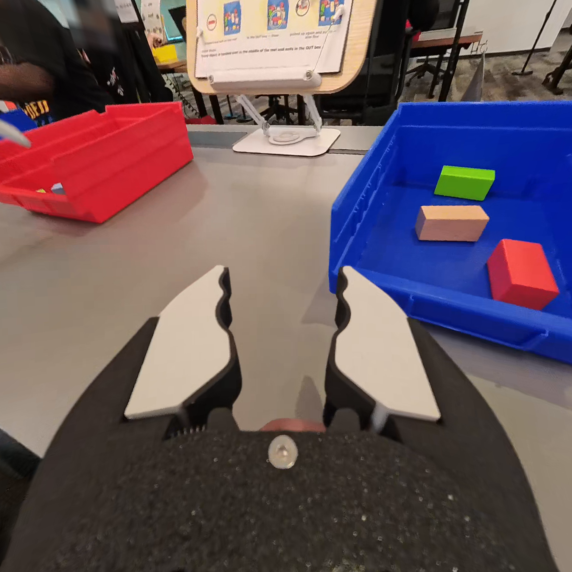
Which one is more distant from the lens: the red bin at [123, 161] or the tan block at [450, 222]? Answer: red bin
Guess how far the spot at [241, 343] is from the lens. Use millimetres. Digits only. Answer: 219
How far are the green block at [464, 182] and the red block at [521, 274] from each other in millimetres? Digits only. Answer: 182
